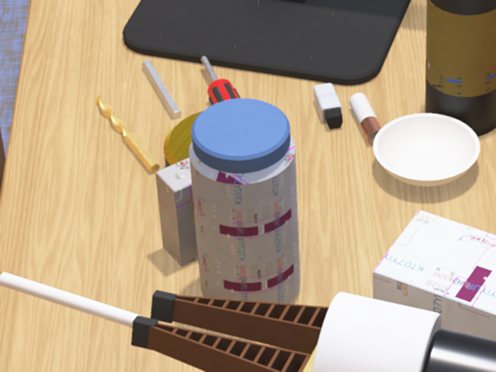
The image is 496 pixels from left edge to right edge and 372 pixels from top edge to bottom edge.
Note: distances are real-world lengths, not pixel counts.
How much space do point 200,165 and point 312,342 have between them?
14.6 centimetres

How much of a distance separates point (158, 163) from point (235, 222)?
0.691 feet

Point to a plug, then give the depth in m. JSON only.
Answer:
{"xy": [328, 105], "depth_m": 1.473}

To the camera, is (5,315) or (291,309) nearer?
(291,309)

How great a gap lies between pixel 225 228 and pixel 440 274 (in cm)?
14.5

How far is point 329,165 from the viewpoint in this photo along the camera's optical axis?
1442 mm

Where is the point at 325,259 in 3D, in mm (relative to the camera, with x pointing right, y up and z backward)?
(56, -53, -1362)

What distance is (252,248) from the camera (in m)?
1.270

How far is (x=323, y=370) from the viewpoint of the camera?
1125 mm

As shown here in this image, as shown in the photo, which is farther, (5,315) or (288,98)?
(288,98)

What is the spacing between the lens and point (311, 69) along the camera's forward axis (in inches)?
59.84

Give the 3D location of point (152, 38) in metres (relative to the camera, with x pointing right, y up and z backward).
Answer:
(-0.079, 0.122, -1.563)

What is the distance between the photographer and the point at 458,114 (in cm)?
144.6

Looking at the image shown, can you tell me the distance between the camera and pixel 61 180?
1444mm

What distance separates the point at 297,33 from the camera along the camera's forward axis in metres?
1.558

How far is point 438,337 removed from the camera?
113.6 centimetres

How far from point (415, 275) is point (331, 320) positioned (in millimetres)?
134

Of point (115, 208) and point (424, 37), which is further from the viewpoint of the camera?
point (424, 37)
